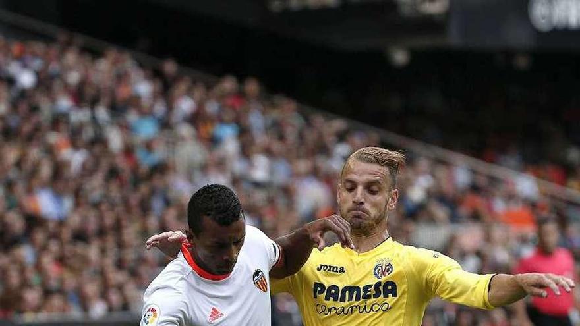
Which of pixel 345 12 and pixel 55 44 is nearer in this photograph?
pixel 55 44

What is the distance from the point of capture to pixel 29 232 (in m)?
24.6

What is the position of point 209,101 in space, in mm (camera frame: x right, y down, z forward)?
(-1243, -943, 34156)

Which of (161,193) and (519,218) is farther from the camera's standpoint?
(519,218)

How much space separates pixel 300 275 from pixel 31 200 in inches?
575

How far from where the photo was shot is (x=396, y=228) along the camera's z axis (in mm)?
31062

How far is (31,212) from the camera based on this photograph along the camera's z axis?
970 inches

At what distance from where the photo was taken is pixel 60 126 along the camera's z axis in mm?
27625

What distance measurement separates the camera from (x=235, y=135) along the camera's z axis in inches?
1280

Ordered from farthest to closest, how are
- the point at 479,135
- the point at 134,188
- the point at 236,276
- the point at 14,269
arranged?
the point at 479,135 > the point at 134,188 > the point at 14,269 > the point at 236,276

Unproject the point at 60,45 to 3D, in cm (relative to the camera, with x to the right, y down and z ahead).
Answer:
(-346, -177, 3356)

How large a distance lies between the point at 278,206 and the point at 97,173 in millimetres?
4065

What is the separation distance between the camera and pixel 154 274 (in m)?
25.0

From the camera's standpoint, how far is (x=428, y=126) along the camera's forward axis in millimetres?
50812

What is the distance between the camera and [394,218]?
31953 mm

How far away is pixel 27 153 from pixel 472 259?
763 cm

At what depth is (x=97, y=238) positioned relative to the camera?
82.9ft

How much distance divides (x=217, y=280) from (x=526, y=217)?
26.6 meters

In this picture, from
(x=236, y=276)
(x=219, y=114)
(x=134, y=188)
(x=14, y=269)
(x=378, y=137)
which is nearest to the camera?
(x=236, y=276)

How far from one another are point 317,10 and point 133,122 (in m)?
16.2

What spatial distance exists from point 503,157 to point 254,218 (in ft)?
64.3

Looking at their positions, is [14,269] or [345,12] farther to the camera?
[345,12]

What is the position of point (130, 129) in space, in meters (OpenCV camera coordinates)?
(-2.14, -0.45, 29.67)
